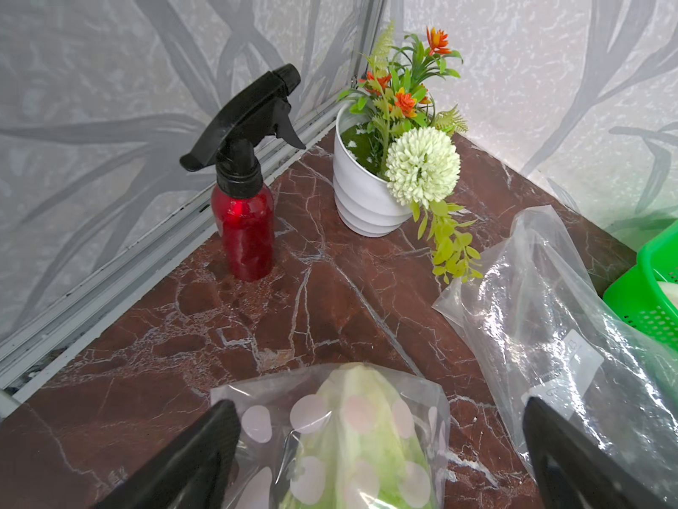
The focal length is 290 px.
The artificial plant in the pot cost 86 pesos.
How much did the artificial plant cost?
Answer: The artificial plant cost 86 pesos.
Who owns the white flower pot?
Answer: I can't tell from the photo who owns the flower pot.
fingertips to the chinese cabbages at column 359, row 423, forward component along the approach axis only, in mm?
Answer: about 65 millimeters
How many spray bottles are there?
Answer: One spray bottle
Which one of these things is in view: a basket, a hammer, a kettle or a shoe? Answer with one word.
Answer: Basket
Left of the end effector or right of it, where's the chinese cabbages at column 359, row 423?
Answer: left
